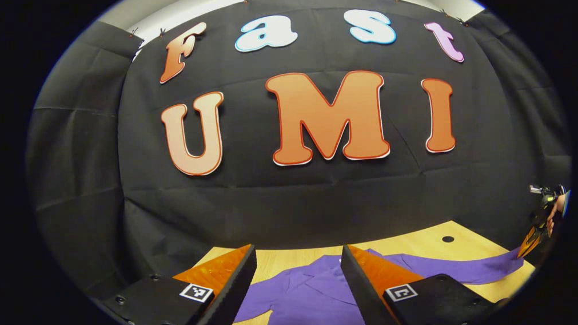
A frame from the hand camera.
pixel x=436, y=148–the wooden table seen at x=435, y=244 distance: 41.0 cm.
more distant: the wooden table seen at x=435, y=244 or pixel x=278, y=294: The wooden table seen at x=435, y=244.
farther of pixel x=351, y=191 and pixel x=367, y=100: Pixel x=351, y=191.
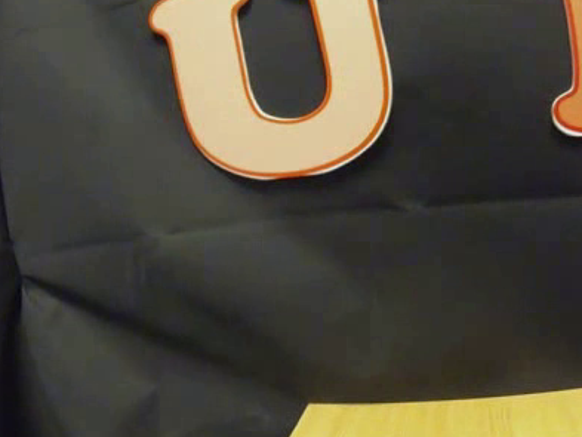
pixel x=202, y=24–pixel x=132, y=168 distance: 24.3 cm.
more distant: pixel x=259, y=206 or pixel x=425, y=135: Pixel x=259, y=206.
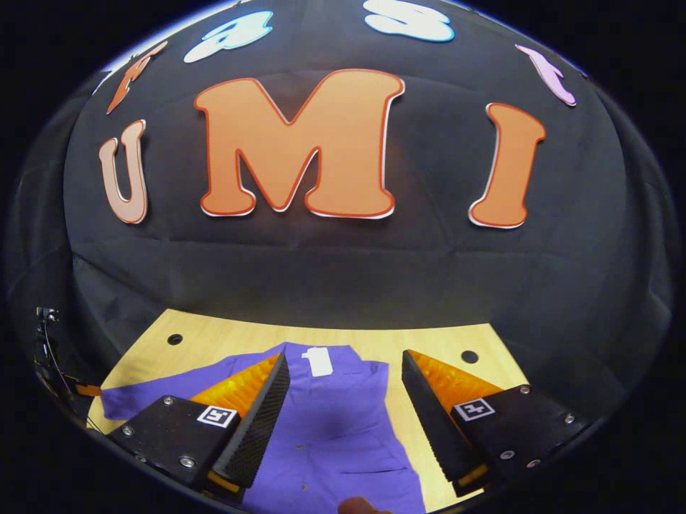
pixel x=389, y=270–pixel x=458, y=189 distance: 23.4 cm.
more distant: pixel x=389, y=270 or pixel x=458, y=189: Pixel x=389, y=270.
